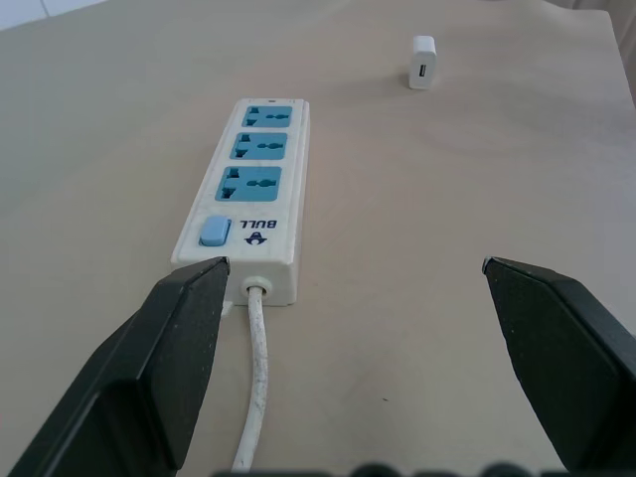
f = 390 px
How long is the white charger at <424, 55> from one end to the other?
4.9 cm.

